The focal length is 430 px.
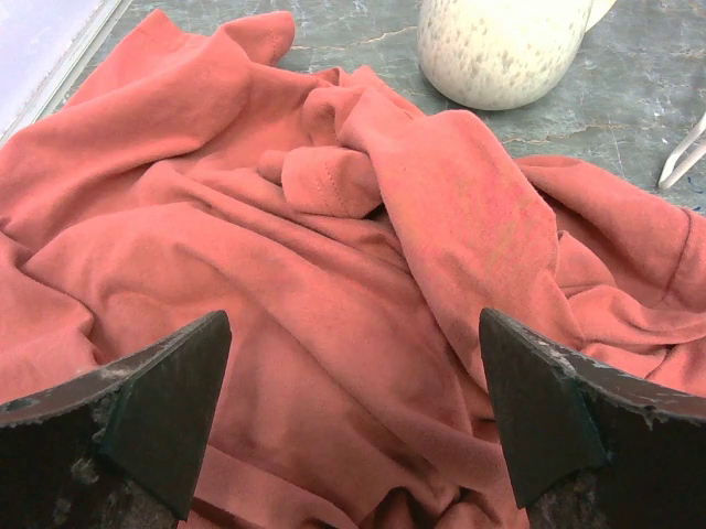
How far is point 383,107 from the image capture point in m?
0.207

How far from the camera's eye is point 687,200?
0.249 meters

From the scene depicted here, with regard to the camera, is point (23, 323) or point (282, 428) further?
point (23, 323)

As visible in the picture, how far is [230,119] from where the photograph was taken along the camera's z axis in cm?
24.3

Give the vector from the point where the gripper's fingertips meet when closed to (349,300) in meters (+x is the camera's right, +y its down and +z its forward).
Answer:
(-0.002, -0.005, 0.014)

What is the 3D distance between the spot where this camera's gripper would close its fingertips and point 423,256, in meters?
0.033

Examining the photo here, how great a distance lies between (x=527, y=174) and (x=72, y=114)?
24.2cm

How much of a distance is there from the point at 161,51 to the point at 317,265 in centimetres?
22.5

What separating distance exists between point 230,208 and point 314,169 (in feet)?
0.142

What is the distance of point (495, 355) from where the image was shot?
0.430ft

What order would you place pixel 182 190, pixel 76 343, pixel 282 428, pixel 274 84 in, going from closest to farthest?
pixel 282 428
pixel 76 343
pixel 182 190
pixel 274 84

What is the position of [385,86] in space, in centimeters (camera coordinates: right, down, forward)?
(1.6, -10.9, 26.3)

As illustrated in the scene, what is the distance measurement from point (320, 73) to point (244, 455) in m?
0.237

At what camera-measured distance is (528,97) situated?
0.255 meters

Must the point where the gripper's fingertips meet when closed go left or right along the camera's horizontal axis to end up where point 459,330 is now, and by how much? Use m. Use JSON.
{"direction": "right", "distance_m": 0.038}

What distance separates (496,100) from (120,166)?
21.6cm

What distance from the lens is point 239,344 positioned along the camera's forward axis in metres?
0.168

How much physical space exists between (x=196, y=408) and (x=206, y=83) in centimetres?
17.8

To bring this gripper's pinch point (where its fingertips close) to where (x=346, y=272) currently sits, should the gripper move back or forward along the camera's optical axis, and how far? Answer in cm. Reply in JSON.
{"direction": "forward", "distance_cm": 2.5}

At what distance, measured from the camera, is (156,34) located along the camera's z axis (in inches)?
11.83

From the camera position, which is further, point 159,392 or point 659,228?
point 659,228

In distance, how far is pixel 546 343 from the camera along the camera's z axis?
11.2 centimetres

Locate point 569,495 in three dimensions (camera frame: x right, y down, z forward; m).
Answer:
(0.043, 0.047, 0.087)

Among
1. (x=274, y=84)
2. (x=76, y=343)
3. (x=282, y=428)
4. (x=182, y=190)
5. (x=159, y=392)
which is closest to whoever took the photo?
(x=159, y=392)

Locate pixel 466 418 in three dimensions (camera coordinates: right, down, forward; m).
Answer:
(0.037, 0.054, 0.150)

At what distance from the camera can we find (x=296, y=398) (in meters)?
0.152

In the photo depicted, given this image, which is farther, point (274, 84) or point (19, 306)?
point (274, 84)
